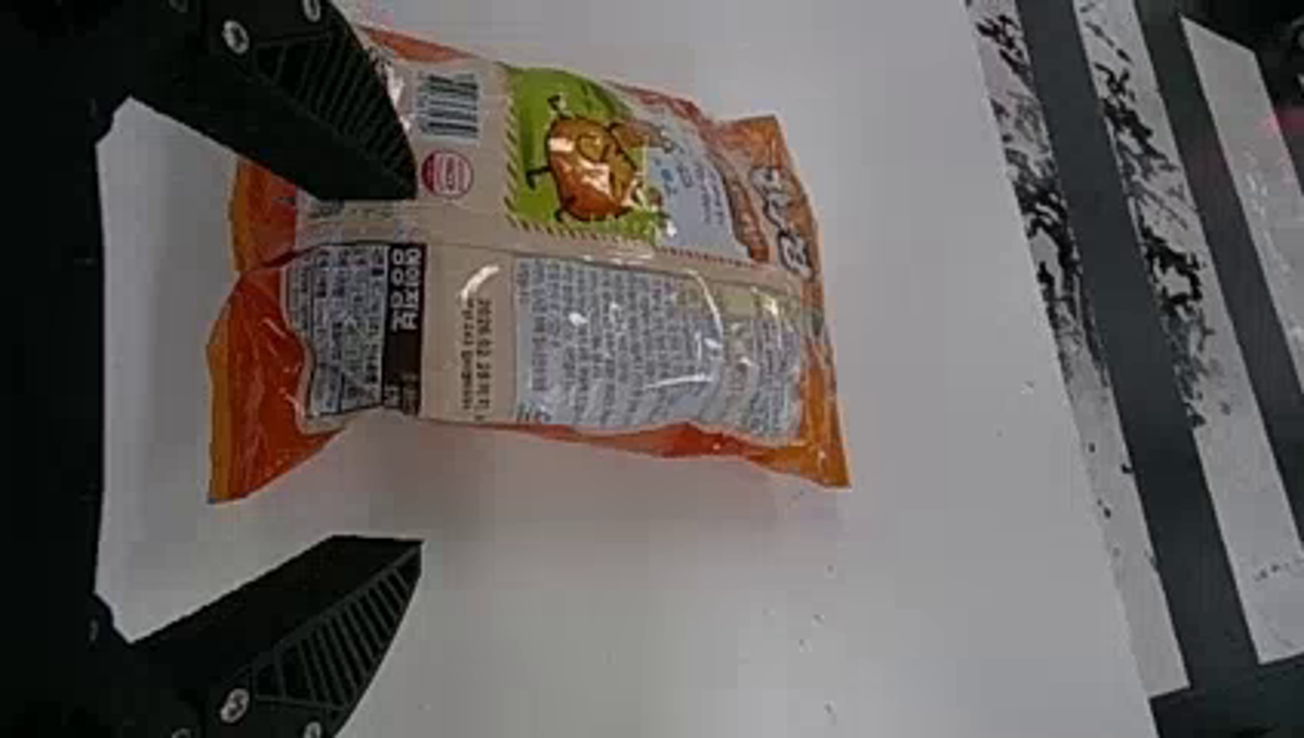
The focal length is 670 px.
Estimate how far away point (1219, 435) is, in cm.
190.4
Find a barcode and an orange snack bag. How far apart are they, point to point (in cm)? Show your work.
Barcode: at (447, 93), depth ~ 20.5 cm
Orange snack bag: at (576, 299), depth ~ 20.3 cm
Offset across the image ~ 7.6 cm
Depth offset = 20.5 - 20.3 = 0.2 cm
Straight-line distance = sqrt(offset across the image**2 + depth offset**2) = sqrt(7.6**2 + 0.2**2) = 7.6 cm
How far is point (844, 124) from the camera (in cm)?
38.4
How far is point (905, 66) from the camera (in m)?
0.43
